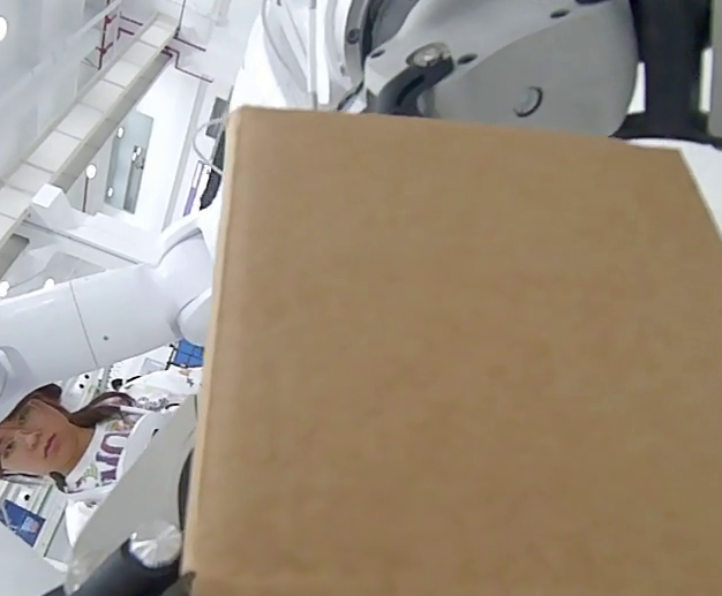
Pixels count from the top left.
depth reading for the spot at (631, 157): 11.1 cm.
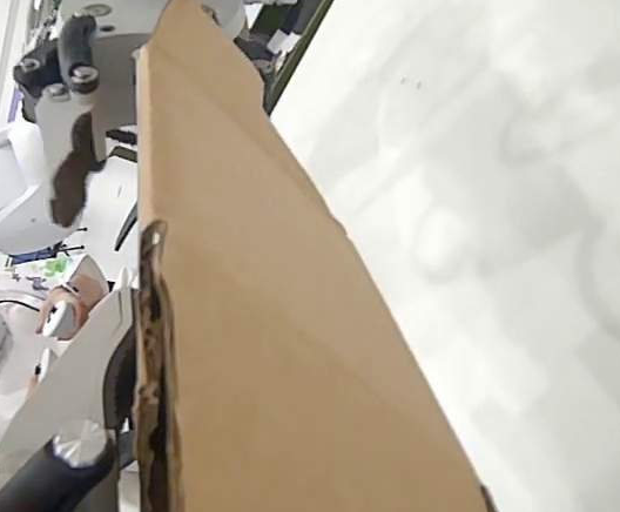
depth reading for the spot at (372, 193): 43.5 cm.
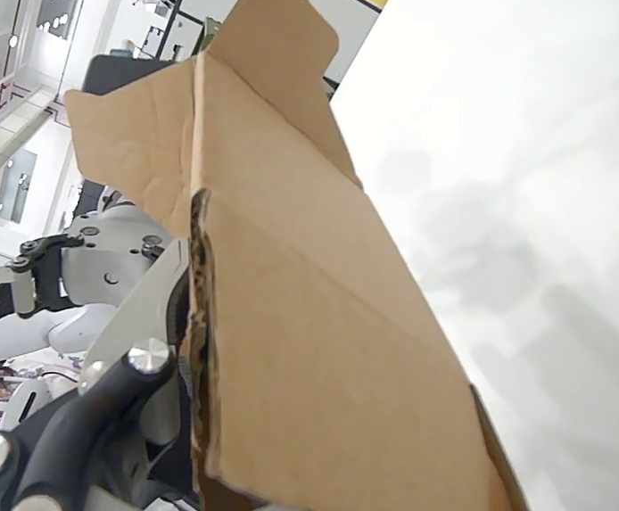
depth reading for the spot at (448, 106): 39.0 cm.
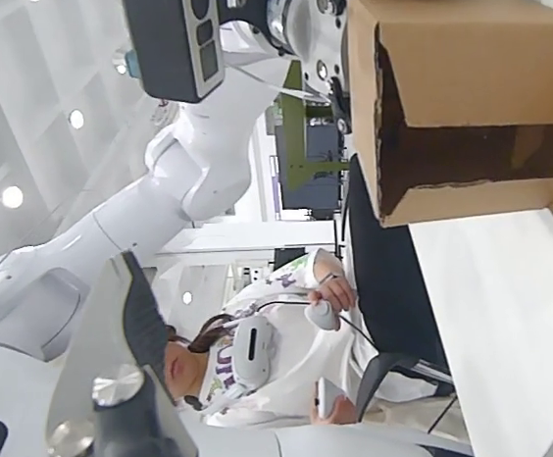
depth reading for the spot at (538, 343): 21.4 cm.
